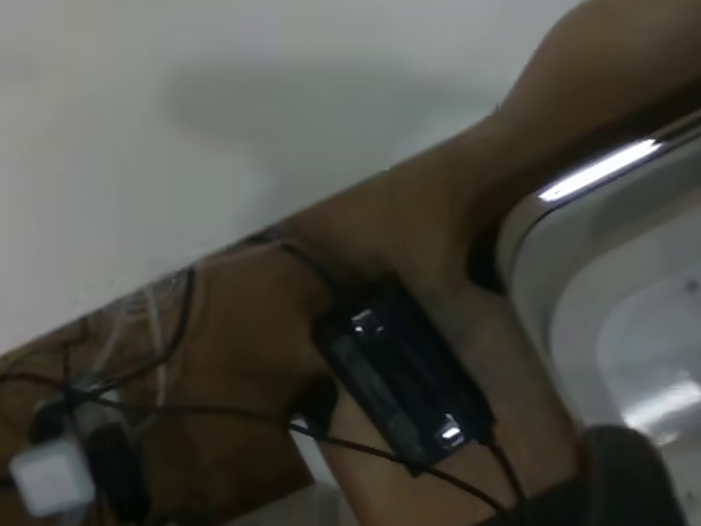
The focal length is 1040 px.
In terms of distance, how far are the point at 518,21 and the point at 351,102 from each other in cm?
7.5

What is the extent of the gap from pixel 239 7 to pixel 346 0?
42mm

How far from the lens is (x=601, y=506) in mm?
104

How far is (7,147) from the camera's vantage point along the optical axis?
428 millimetres

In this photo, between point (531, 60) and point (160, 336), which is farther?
point (160, 336)

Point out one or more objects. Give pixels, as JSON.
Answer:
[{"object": "black power brick", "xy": [397, 373]}]

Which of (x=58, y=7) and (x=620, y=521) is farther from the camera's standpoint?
(x=58, y=7)

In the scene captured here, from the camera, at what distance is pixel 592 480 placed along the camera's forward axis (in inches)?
4.30

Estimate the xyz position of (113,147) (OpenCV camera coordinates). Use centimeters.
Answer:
(-9.6, -4.7, 42.8)

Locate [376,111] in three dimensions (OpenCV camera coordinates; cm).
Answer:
(1.1, -6.2, 42.6)

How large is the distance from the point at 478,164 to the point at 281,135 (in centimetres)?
11.2

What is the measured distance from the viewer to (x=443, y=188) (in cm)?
49.6

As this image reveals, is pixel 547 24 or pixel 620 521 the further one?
pixel 547 24

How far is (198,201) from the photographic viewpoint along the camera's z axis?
43.4cm

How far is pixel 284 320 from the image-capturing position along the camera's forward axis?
509mm

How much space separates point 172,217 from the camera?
0.43 m

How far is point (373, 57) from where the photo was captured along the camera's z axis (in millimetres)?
421

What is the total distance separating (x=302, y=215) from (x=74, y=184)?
3.87 inches
